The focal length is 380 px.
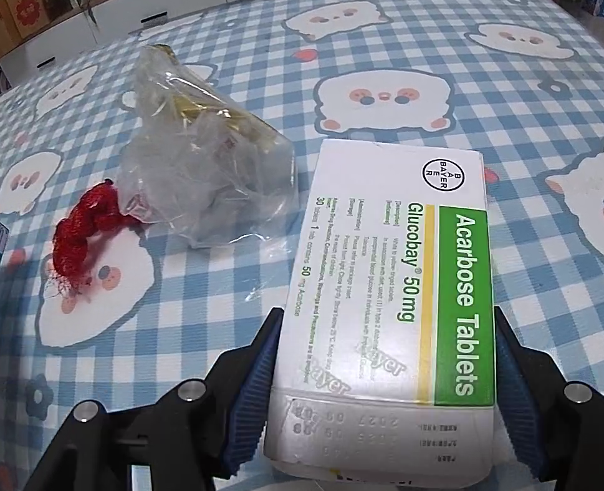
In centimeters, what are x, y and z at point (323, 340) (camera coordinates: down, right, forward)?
(2.6, 0.5, 10.5)

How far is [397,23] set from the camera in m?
0.32

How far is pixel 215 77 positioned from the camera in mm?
318

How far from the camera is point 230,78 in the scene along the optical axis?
1.019 ft

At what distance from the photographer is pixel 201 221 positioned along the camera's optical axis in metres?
0.20

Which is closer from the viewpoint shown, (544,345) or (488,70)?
(544,345)

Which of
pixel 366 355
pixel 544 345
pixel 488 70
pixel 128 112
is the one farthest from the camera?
pixel 128 112

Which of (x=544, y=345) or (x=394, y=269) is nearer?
(x=394, y=269)

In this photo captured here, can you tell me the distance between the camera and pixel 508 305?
0.534ft

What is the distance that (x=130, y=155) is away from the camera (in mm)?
186

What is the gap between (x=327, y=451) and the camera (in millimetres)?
90

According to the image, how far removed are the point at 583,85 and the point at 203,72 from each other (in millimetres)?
342

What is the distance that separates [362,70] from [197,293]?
0.21 meters

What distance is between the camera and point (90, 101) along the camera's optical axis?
35.0 cm

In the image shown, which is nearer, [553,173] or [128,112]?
[553,173]

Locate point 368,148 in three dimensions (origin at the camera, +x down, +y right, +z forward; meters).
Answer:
(-0.035, 0.024, 0.136)

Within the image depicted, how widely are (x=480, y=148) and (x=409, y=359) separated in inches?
6.84

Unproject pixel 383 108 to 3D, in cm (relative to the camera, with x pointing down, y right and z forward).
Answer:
(-9.6, 5.5, 25.3)

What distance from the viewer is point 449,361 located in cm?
9.5

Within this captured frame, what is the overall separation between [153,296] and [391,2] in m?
0.38

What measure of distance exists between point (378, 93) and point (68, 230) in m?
0.24

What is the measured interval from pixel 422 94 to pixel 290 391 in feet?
0.77

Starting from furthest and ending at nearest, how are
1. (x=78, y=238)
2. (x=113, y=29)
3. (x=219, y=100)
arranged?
1. (x=113, y=29)
2. (x=78, y=238)
3. (x=219, y=100)
